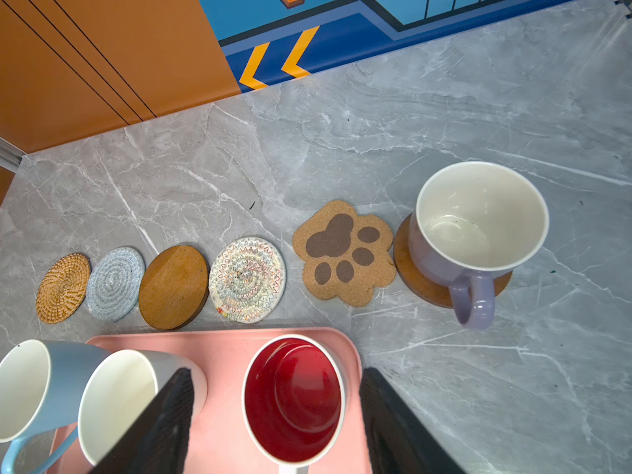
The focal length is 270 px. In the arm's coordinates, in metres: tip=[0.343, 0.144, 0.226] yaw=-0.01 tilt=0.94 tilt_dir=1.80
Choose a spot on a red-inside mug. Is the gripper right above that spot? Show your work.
Red-inside mug: at (296, 380)
Where the gripper would land: (329, 370)
Gap right in the image ≈ -0.047 m
Gap up in the image ≈ -0.011 m
Image right, in the arm's axes = (cos(yaw), sin(yaw)) = (cos(-0.01), sin(-0.01)) = (1.000, -0.010)
Image up, in the arm's axes = (-sin(yaw), cos(yaw)) = (0.010, 1.000)
Move = gap right × image right + gap up × image up = -0.047 × (1.000, -0.010) + (-0.011) × (0.010, 1.000) = (-0.047, -0.011) m
New position = tip + move = (0.343, 0.144) + (-0.047, -0.011) = (0.296, 0.133) m
Distance to move = √((-0.047)² + (-0.011)²) = 0.048 m
Lined up (within 0.02 m)? 0.048 ≥ 0.02, so no
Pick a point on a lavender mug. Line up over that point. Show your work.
Lavender mug: at (480, 219)
Where the gripper would land: (329, 370)
Gap right in the image ≈ 0.154 m
Gap up in the image ≈ 0.125 m
Image right, in the arm's axes = (cos(yaw), sin(yaw)) = (cos(-0.01), sin(-0.01)) = (1.000, -0.010)
Image up, in the arm's axes = (-sin(yaw), cos(yaw)) = (0.010, 1.000)
Move = gap right × image right + gap up × image up = 0.154 × (1.000, -0.010) + 0.125 × (0.010, 1.000) = (0.155, 0.123) m
New position = tip + move = (0.343, 0.144) + (0.155, 0.123) = (0.498, 0.267) m
Distance to move = √(0.155² + 0.123²) = 0.198 m
Lined up before the move (within 0.02 m)? 0.198 ≥ 0.02, so no
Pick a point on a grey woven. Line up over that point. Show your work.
Grey woven: at (119, 270)
Where the gripper would land: (329, 370)
Gap right in the image ≈ -0.321 m
Gap up in the image ≈ 0.127 m
Image right, in the arm's axes = (cos(yaw), sin(yaw)) = (cos(-0.01), sin(-0.01)) = (1.000, -0.010)
Image up, in the arm's axes = (-sin(yaw), cos(yaw)) = (0.010, 1.000)
Move = gap right × image right + gap up × image up = -0.321 × (1.000, -0.010) + 0.127 × (0.010, 1.000) = (-0.320, 0.130) m
New position = tip + move = (0.343, 0.144) + (-0.320, 0.130) = (0.023, 0.274) m
Distance to move = √((-0.320)² + 0.130²) = 0.345 m
Lined up before the move (within 0.02 m)? 0.345 ≥ 0.02, so no
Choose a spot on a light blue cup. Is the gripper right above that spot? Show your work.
Light blue cup: at (22, 389)
Where the gripper would land: (329, 370)
Gap right in the image ≈ -0.336 m
Gap up in the image ≈ -0.017 m
Image right, in the arm's axes = (cos(yaw), sin(yaw)) = (cos(-0.01), sin(-0.01)) = (1.000, -0.010)
Image up, in the arm's axes = (-sin(yaw), cos(yaw)) = (0.010, 1.000)
Move = gap right × image right + gap up × image up = -0.336 × (1.000, -0.010) + (-0.017) × (0.010, 1.000) = (-0.336, -0.014) m
New position = tip + move = (0.343, 0.144) + (-0.336, -0.014) = (0.007, 0.130) m
Distance to move = √((-0.336)² + (-0.014)²) = 0.336 m
Lined up (within 0.02 m)? 0.336 ≥ 0.02, so no
